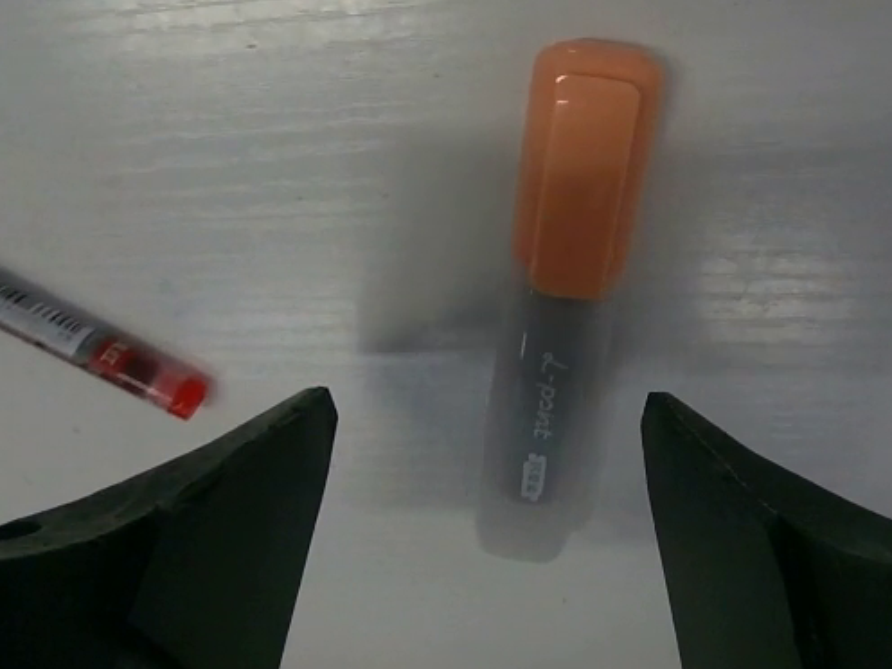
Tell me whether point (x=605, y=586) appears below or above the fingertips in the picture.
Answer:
below
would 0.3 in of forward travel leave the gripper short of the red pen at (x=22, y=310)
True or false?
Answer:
true
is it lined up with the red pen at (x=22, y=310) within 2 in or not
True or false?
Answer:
false
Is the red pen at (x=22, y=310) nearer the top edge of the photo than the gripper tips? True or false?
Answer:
true
